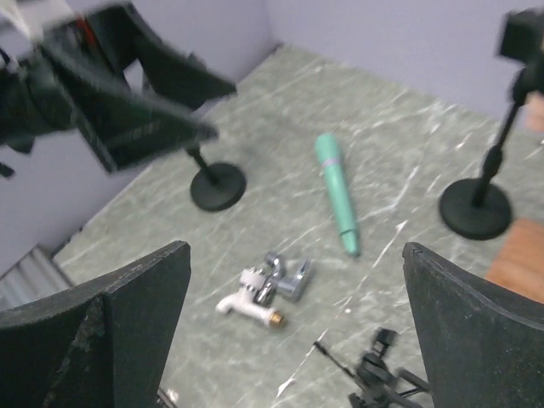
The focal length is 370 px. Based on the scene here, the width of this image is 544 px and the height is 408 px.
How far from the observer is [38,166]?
0.697m

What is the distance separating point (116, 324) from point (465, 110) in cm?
73.1

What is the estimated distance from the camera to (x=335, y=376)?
0.498 m

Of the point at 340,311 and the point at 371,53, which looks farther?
the point at 371,53

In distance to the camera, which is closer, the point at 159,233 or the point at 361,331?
the point at 361,331

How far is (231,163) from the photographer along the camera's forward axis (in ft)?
2.466

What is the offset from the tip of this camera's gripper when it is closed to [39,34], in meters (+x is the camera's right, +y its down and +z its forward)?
(-0.154, -0.125, 0.095)

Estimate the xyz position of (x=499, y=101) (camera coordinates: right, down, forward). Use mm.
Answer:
(404, -182, 615)

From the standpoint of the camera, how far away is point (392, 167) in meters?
0.645

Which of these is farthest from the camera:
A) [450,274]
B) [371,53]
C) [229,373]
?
[371,53]

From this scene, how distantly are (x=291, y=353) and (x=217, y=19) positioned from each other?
68.6cm

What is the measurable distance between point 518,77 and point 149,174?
0.678 meters

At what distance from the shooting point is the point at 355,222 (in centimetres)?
58.4

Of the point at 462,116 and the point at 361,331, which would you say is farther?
the point at 462,116

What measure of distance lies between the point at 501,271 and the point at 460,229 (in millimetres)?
83

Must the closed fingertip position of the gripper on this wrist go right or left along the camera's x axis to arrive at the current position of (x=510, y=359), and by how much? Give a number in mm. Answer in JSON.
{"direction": "right", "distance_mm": 35}

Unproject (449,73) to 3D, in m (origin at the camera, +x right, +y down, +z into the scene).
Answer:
(0.328, -0.242, 0.651)

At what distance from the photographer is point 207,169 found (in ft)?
2.236

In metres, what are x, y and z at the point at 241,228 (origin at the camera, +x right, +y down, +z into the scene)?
(-0.052, 0.043, 0.665)

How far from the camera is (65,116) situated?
12.26 inches

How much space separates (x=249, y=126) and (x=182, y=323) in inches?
16.37

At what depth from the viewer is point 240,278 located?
1.892 ft

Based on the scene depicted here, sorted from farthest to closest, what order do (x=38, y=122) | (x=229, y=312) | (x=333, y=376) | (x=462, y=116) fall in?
(x=462, y=116)
(x=229, y=312)
(x=333, y=376)
(x=38, y=122)

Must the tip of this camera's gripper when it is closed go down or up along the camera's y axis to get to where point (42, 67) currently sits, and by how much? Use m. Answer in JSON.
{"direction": "up", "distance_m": 0.122}

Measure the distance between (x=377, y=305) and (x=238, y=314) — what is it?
0.215 meters

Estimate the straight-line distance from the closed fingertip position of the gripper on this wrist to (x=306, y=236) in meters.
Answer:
0.477

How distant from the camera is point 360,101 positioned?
0.750 meters
